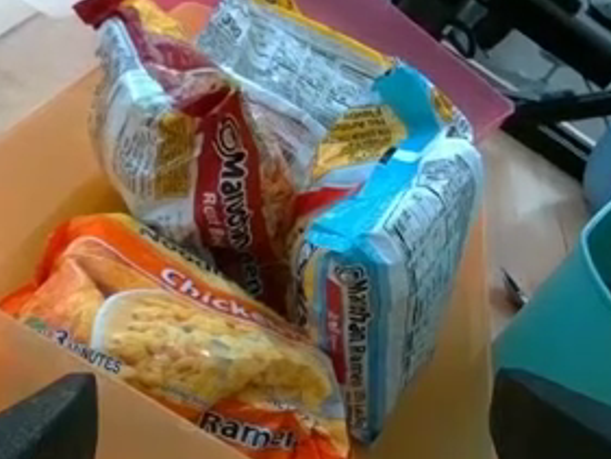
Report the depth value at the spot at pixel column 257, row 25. The spot at pixel column 257, row 25 sits about 338 millimeters away.
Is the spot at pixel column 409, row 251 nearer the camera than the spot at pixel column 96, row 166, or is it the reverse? It's the spot at pixel column 409, row 251.
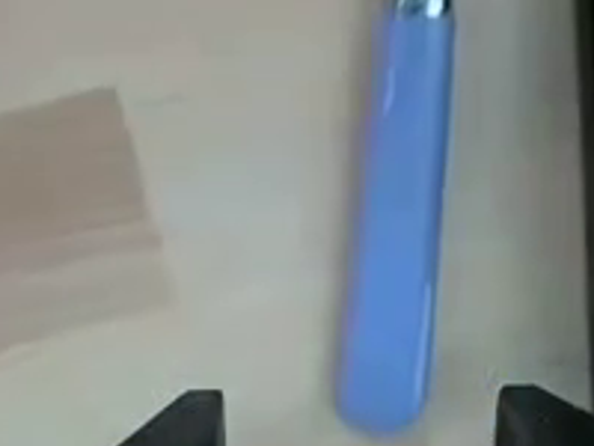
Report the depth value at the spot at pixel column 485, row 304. The spot at pixel column 485, row 304 sits about 197 millimeters away.
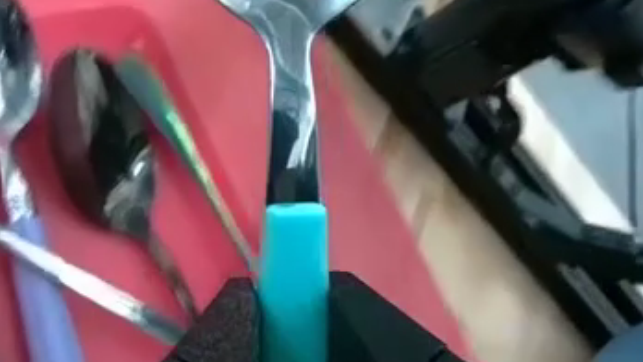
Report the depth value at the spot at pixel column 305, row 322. The spot at pixel column 305, row 322 sits about 92 millimeters away.
